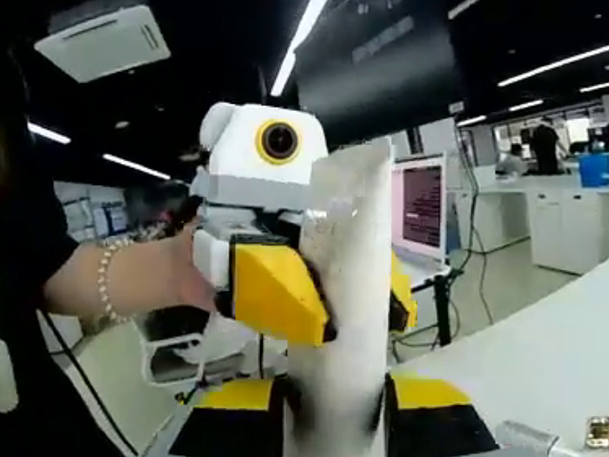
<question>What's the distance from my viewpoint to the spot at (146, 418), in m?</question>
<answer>1.68</answer>
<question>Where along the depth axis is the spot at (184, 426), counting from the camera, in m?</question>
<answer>0.07</answer>
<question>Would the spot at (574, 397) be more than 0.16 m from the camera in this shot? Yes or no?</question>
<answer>yes</answer>
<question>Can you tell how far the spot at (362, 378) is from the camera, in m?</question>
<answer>0.09</answer>
